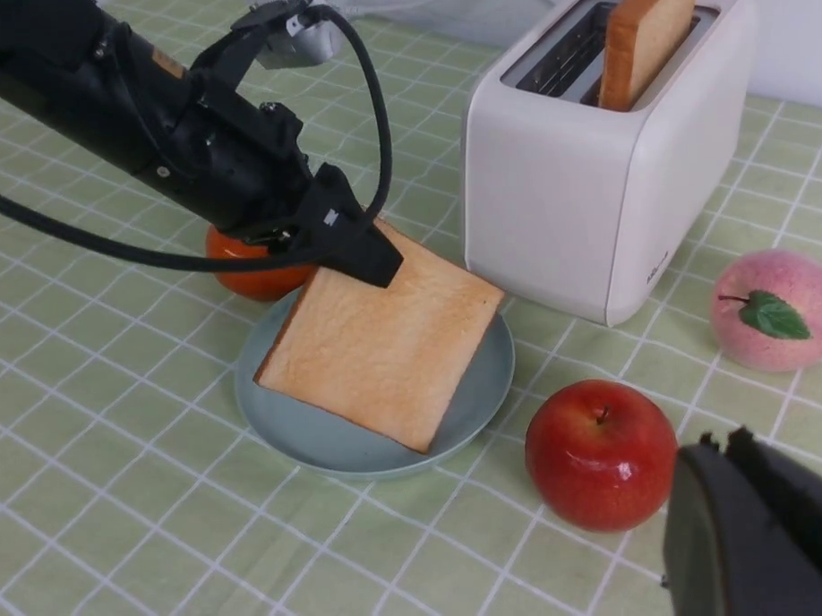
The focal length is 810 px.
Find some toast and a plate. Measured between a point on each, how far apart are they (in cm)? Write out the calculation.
Toast: at (370, 357), depth ≈ 47.0 cm
Plate: at (334, 447), depth ≈ 51.4 cm
Offset in the image plane ≈ 6.4 cm
Depth offset = 51.4 - 47.0 = 4.4 cm
Straight-line distance = √(offset in the image plane² + depth offset²) = √(6.4² + 4.4²) = 7.8 cm
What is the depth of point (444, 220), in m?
0.668
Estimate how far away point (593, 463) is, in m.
0.414
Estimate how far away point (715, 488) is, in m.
0.096
